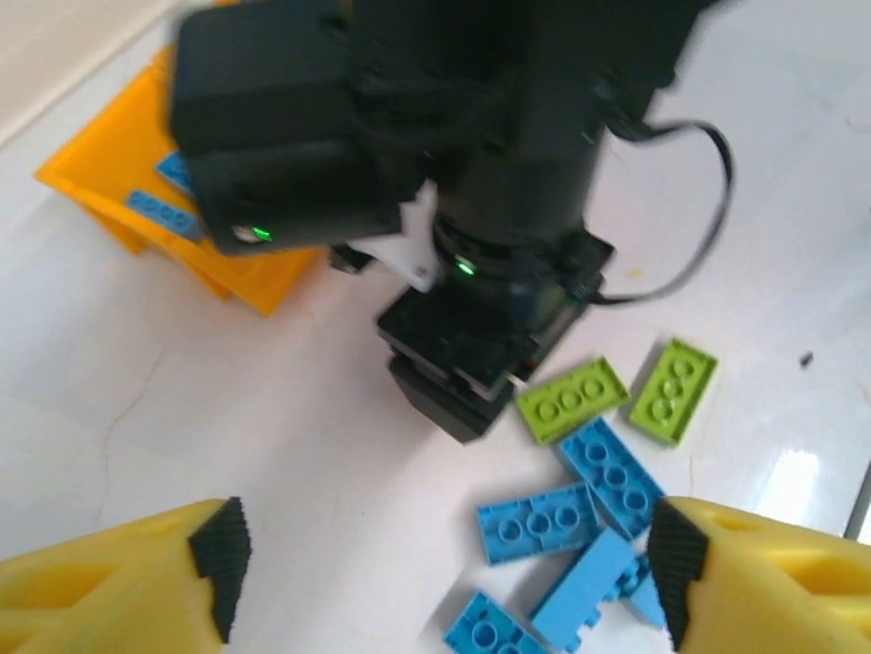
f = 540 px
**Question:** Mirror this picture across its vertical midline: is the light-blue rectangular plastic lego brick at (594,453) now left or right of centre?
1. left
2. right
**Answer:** 1

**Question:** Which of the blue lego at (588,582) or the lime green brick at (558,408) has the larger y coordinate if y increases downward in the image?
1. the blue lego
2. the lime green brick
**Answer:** 1

